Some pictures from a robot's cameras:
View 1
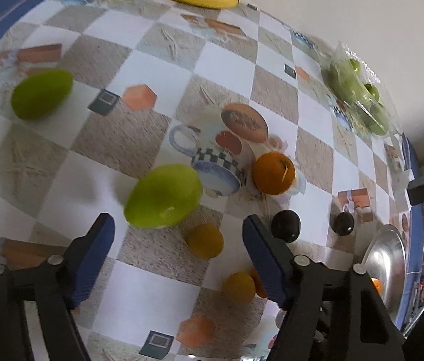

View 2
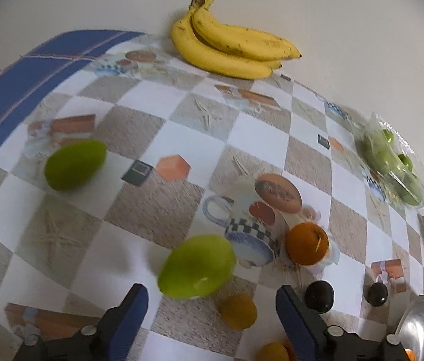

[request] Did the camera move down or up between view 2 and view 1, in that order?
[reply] Down
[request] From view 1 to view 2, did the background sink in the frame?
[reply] Yes
